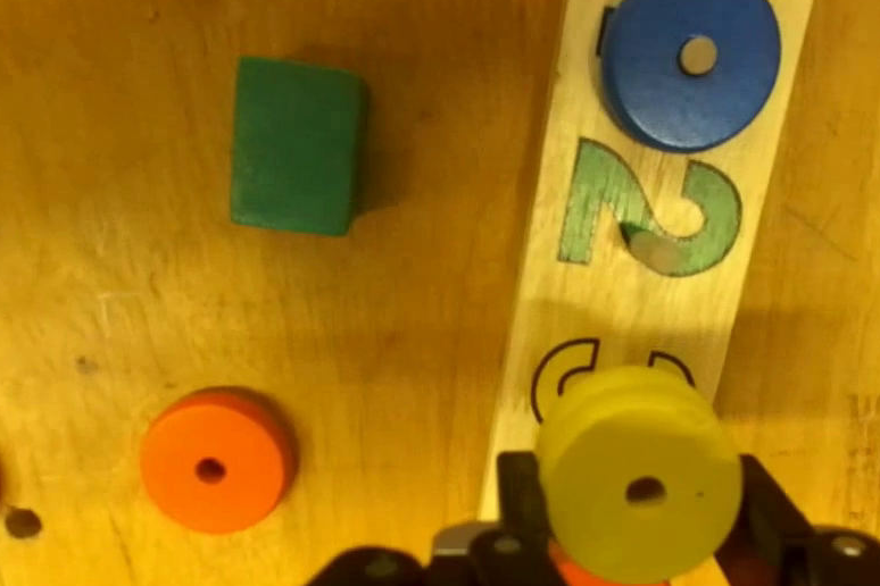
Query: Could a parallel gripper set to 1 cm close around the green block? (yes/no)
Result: no
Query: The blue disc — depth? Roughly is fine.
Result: 17 cm
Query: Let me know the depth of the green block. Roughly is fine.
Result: 16 cm
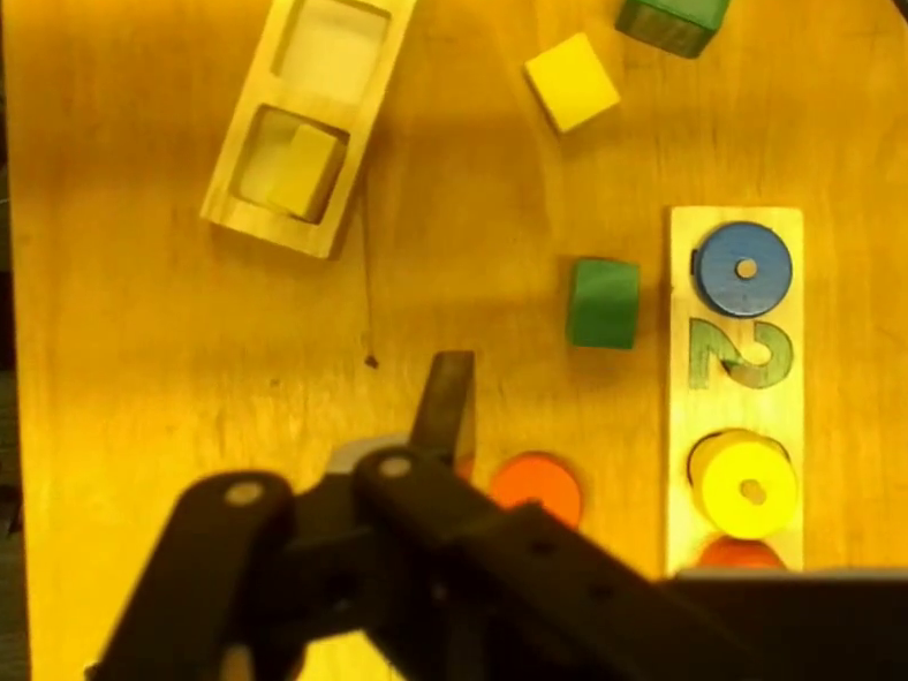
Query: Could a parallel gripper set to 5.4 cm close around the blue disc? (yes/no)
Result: yes
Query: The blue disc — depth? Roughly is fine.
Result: 32 cm
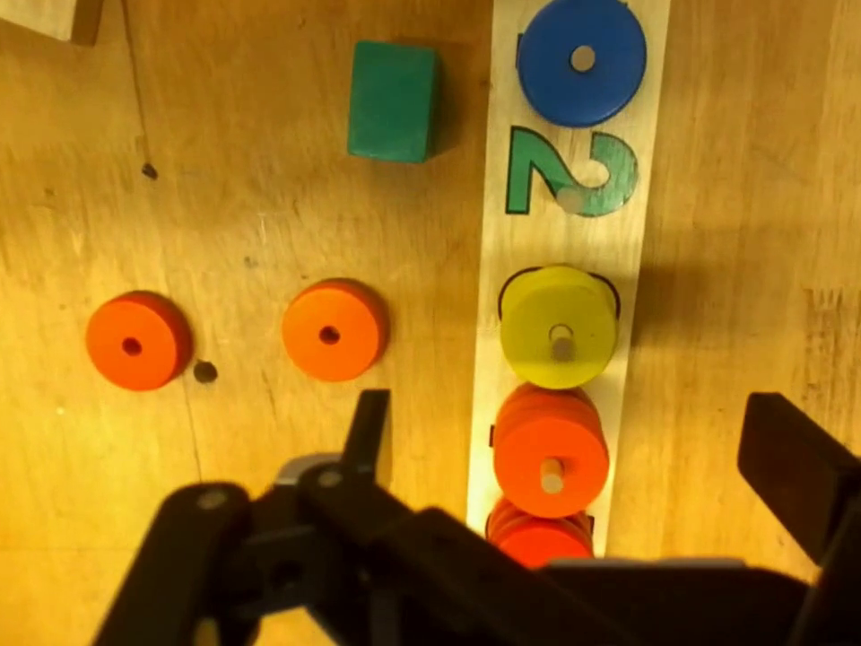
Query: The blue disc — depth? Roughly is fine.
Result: 20 cm
